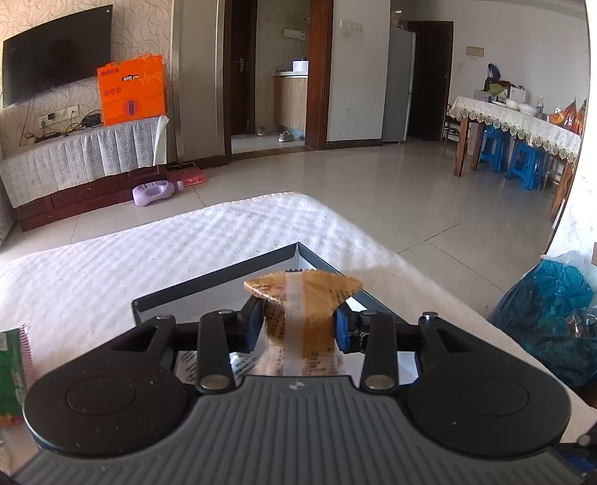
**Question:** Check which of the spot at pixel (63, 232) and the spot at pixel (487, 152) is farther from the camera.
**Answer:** the spot at pixel (487, 152)

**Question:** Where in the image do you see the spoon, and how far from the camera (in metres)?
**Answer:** I can't see the spoon here.

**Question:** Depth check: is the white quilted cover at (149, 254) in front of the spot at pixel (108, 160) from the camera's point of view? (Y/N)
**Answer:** Y

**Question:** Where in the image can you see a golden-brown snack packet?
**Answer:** (302, 298)

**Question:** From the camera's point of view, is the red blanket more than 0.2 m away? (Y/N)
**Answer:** I can't spot any red blanket.

